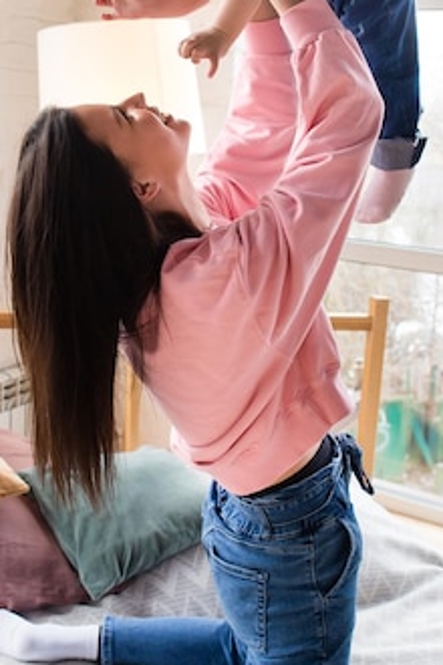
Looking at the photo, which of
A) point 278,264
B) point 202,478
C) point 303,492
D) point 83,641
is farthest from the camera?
point 202,478

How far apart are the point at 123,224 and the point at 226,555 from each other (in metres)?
0.42

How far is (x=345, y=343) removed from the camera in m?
2.60

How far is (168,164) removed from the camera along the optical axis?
907mm

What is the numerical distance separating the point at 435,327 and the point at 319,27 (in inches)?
65.7

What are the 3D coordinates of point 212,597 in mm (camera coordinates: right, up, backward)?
(-18, -476, -1599)

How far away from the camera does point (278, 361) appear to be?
898 millimetres

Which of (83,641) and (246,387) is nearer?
(246,387)

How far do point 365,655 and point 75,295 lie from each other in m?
0.93

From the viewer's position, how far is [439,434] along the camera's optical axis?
251 centimetres

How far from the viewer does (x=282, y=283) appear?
852 mm

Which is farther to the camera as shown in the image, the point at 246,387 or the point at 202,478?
the point at 202,478

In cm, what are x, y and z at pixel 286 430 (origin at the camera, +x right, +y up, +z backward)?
(7, -10, -95)

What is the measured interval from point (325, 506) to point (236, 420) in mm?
176

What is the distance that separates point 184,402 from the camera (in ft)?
3.07

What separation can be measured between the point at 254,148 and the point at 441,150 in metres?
1.39

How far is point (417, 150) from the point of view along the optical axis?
3.55 ft

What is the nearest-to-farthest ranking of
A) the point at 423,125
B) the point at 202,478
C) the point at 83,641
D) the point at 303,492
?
the point at 303,492
the point at 83,641
the point at 202,478
the point at 423,125

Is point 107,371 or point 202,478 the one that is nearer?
point 107,371

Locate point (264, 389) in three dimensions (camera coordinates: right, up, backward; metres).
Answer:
(0.04, -0.06, -0.91)

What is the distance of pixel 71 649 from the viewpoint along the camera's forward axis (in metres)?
1.41

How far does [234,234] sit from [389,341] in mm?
1718

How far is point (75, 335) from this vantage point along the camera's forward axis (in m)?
0.88
